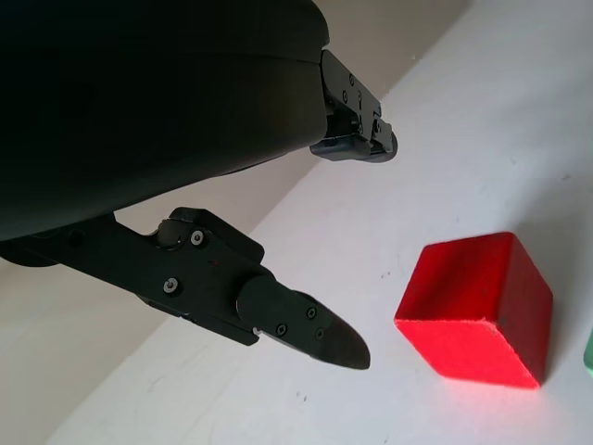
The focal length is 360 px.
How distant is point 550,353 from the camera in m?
0.16

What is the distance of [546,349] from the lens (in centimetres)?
15.9

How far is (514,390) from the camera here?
0.515ft
